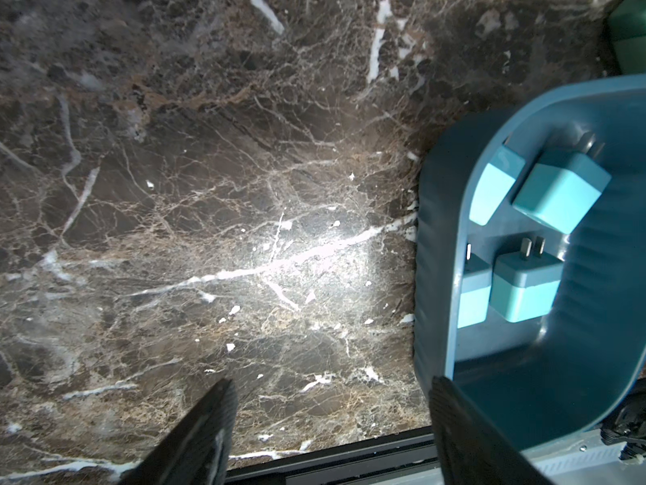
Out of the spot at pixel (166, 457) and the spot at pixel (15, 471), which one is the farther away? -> The spot at pixel (15, 471) is farther.
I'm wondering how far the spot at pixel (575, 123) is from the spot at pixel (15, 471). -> The distance is about 46.9 cm.
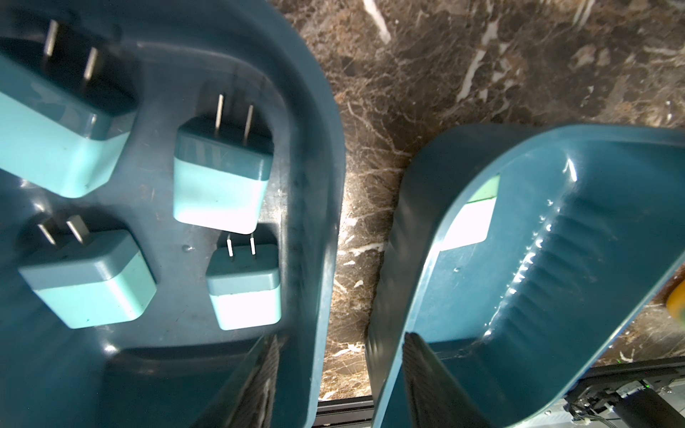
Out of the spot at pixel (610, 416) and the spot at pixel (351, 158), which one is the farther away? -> The spot at pixel (610, 416) is farther.
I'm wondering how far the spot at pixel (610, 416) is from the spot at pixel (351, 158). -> The distance is about 60.0 cm.
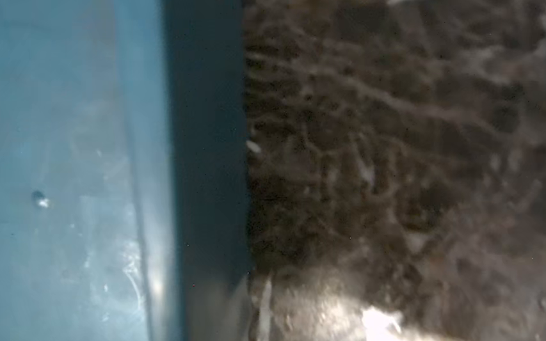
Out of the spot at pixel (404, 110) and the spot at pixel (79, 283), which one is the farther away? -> The spot at pixel (79, 283) is farther.
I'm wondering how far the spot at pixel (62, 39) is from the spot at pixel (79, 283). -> The distance is about 7.1 cm.
